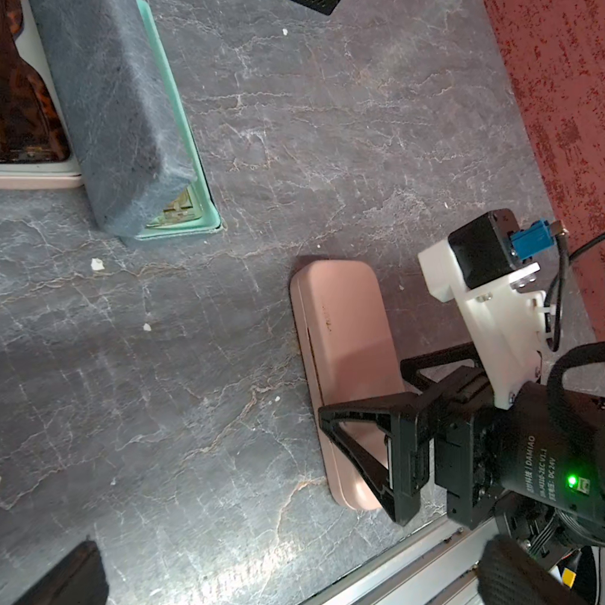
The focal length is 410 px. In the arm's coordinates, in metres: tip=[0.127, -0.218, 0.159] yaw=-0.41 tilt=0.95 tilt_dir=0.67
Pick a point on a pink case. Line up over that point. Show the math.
Pink case: pixel (337, 302)
Going straight down, the gripper lands at: (138, 512)
Offset right in the picture ≈ 0.115 m
Offset up in the picture ≈ 0.127 m
Picture right, in the arm's axes = (cos(yaw), sin(yaw)) = (cos(-0.41), sin(-0.41)) = (0.917, -0.399)
Picture up, in the arm's axes = (-sin(yaw), cos(yaw)) = (0.399, 0.917)
Move = offset right × picture right + offset up × picture up = 0.115 × (0.917, -0.399) + 0.127 × (0.399, 0.917) = (0.156, 0.071) m
Target = tip + move = (0.127, -0.218) + (0.156, 0.071) = (0.283, -0.147) m
Distance to move = √(0.156² + 0.071²) = 0.171 m
Lined up already (within 0.02 m)? 0.171 ≥ 0.02, so no
